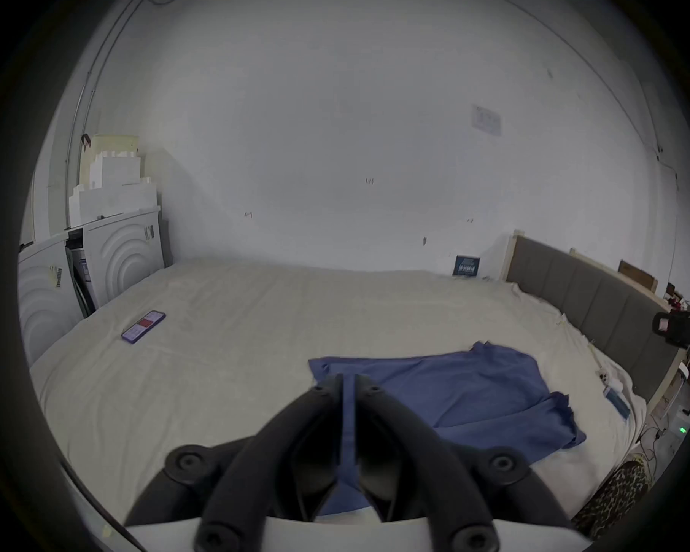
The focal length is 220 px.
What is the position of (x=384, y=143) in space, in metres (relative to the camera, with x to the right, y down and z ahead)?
(0.199, -0.677, 0.961)

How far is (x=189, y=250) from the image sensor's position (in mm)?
1152

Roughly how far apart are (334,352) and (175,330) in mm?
468

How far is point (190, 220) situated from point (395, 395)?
4.580ft

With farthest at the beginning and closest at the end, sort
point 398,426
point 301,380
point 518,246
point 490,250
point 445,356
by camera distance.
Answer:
point 490,250
point 518,246
point 445,356
point 301,380
point 398,426

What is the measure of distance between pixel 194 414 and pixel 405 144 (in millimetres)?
1301

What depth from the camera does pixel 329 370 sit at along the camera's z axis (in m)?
0.429

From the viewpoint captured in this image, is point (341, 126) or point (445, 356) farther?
point (341, 126)

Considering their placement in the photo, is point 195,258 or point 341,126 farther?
point 195,258

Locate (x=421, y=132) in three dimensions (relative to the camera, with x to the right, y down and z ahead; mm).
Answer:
(398, -761, 929)

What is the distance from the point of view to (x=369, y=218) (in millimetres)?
1100

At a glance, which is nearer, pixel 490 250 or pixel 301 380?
pixel 301 380

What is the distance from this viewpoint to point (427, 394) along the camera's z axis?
15.21 inches

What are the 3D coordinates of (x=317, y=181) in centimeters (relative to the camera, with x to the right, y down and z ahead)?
(-14.3, -48.4, 103.4)

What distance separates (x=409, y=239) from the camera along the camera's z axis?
1138 millimetres

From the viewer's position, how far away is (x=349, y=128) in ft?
3.054

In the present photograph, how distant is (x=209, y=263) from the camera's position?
1.039 meters

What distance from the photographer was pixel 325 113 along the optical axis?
2.956 feet

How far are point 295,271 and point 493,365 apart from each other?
0.893 metres

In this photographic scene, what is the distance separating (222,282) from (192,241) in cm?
59.0

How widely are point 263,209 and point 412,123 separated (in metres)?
0.922

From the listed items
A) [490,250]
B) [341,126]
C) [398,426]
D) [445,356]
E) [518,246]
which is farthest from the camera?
[490,250]

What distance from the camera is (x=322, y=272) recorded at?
3.441ft
